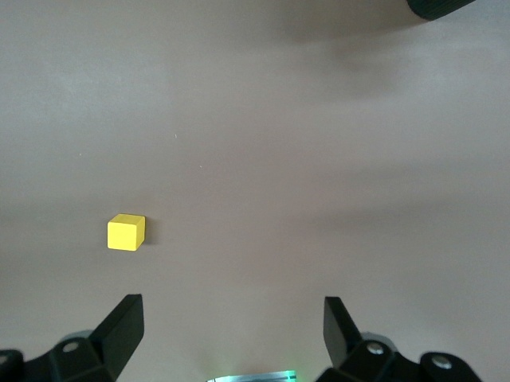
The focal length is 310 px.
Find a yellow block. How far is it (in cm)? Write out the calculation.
Position in the image: (126, 228)
Endpoints: (126, 214), (126, 250)
Span in pixels = 250 - 214 = 36 px
Physical span: about 6.6 cm
Depth = focal length * physical span / span in pixels = 310 * 6.6 / 36 = 56.8 cm
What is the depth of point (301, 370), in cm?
67.0
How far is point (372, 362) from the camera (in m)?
0.098
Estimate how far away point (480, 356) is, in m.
0.672
